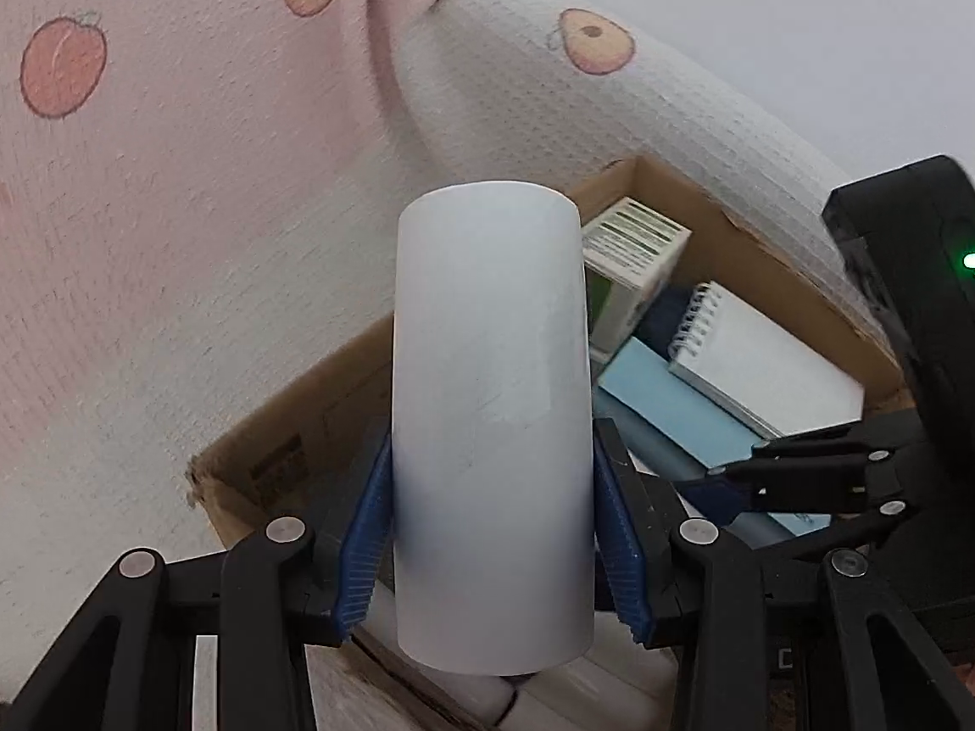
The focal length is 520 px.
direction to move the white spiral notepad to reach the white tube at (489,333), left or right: left
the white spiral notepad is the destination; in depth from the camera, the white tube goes farther
